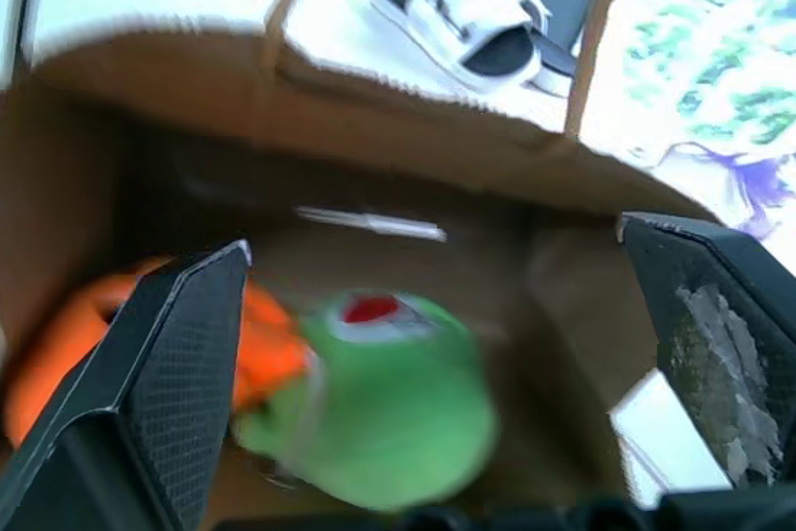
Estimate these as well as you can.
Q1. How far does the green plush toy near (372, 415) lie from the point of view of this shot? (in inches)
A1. About 7.3 in.

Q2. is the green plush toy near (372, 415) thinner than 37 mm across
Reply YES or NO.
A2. NO.

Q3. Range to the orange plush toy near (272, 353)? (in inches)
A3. About 7.4 in.

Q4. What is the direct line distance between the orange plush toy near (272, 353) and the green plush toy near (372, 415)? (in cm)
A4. About 3.8 cm.

